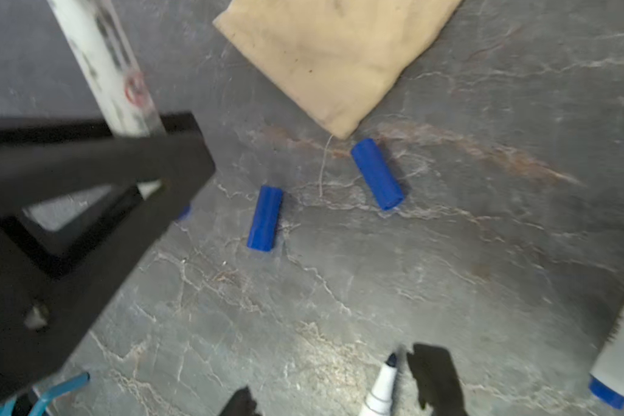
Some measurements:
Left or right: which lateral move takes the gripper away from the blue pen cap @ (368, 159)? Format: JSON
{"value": "left"}

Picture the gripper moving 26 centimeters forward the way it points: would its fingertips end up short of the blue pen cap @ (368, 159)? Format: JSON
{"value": false}

